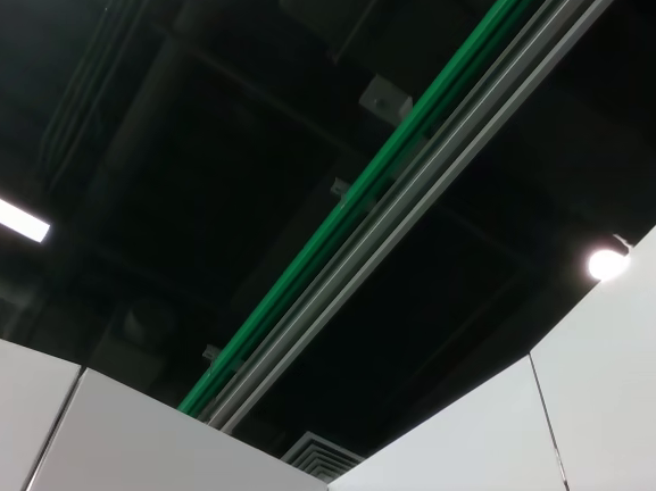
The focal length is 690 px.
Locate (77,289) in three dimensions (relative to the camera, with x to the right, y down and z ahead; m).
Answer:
(-0.977, 0.172, 2.737)

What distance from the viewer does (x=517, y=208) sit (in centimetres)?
228.8

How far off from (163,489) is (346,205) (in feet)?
4.478

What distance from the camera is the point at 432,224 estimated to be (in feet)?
7.829

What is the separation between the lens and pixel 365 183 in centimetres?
208.8

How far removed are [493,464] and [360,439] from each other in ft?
7.757

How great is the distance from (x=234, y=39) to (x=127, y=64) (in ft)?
1.276

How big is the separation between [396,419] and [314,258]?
1129mm

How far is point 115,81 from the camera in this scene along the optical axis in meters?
2.349

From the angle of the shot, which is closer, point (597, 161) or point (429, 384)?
point (597, 161)

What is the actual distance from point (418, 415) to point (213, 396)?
917 millimetres

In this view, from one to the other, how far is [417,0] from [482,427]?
4.980 ft

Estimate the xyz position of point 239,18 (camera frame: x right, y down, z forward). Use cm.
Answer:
(-27.2, -69.9, 214.9)

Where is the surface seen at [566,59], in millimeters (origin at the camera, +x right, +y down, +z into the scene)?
(675, -526, 1947)

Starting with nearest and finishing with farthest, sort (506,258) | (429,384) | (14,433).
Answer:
(14,433) < (506,258) < (429,384)

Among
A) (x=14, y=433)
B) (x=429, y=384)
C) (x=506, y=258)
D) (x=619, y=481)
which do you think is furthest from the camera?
(x=429, y=384)

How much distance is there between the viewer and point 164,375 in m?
2.918

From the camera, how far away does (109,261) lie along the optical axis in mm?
2678

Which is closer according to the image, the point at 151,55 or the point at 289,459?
the point at 151,55

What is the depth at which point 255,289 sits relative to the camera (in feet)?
8.853

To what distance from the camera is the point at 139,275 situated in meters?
2.698

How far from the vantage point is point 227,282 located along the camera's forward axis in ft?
8.830
